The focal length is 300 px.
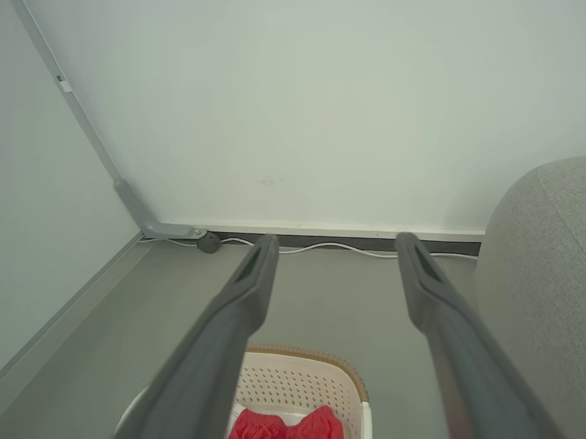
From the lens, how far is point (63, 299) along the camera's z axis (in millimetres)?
639

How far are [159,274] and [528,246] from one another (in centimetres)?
74.0

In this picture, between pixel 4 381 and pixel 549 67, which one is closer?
pixel 549 67

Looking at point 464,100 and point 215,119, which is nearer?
point 464,100

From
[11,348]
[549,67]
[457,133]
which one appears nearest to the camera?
[549,67]

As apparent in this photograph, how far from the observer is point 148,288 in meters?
0.728

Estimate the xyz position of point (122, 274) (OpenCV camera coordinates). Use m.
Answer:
(-0.411, 0.133, 0.775)

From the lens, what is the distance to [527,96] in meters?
0.401

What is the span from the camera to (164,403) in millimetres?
59

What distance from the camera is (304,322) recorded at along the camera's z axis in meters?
0.561

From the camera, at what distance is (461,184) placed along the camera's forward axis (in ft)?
1.695

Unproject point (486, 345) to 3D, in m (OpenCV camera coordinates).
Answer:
(0.042, 0.028, 0.061)

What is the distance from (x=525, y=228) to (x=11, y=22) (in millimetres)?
857

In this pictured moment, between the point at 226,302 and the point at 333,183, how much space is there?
0.536m

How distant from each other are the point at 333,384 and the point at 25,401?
0.566 metres

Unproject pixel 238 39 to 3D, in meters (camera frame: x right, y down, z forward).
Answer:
(-0.085, -0.288, 0.488)

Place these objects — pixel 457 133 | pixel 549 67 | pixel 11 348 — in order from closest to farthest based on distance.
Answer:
1. pixel 549 67
2. pixel 457 133
3. pixel 11 348

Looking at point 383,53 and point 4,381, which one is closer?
point 383,53

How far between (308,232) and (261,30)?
40.0cm

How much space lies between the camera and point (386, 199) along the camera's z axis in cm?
58.6

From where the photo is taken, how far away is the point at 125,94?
0.621 m

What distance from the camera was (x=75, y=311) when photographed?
2.194ft

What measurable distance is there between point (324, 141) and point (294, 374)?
38.4 centimetres
